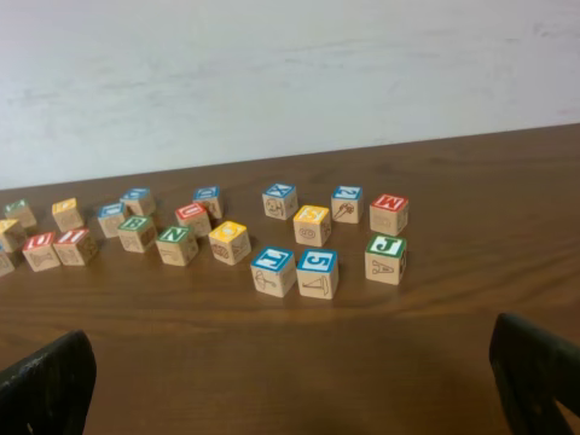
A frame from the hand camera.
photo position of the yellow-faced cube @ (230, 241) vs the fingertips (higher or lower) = higher
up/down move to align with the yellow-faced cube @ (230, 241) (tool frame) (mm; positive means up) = -111
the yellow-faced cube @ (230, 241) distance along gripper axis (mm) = 268
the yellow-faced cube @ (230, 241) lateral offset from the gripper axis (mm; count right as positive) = -52
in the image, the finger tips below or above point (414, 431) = above
